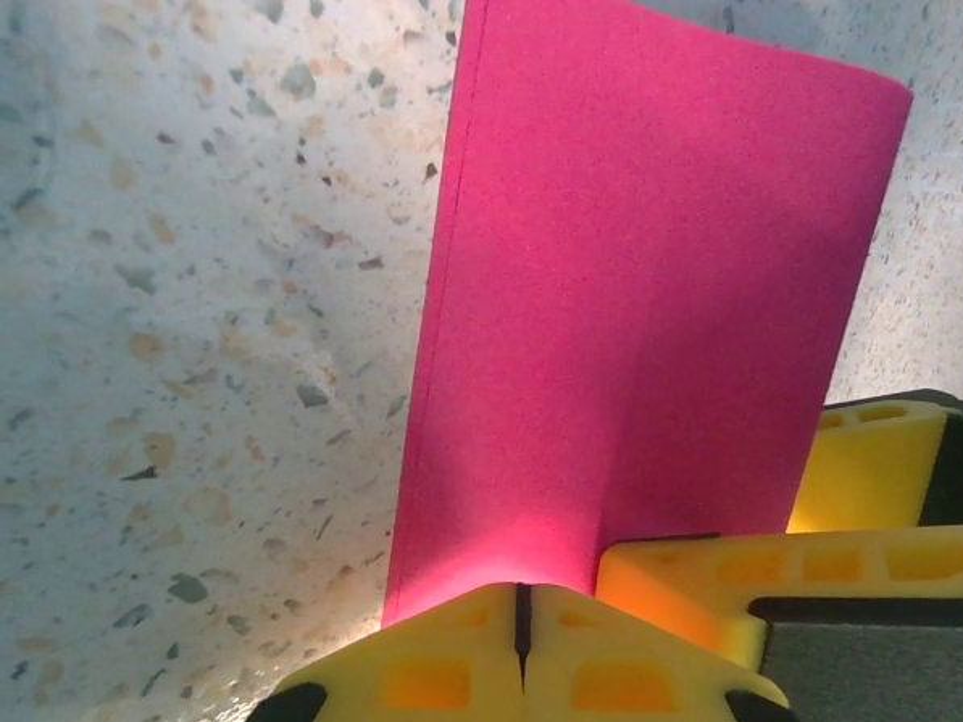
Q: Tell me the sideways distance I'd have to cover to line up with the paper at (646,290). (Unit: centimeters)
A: 1.9 centimeters right.
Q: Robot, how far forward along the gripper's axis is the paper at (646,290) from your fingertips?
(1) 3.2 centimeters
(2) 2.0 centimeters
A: (1) 3.2 centimeters
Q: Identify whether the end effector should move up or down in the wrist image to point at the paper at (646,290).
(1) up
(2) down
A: (1) up
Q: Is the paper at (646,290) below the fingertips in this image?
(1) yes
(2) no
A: (2) no
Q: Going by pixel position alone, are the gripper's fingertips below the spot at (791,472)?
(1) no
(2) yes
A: (2) yes
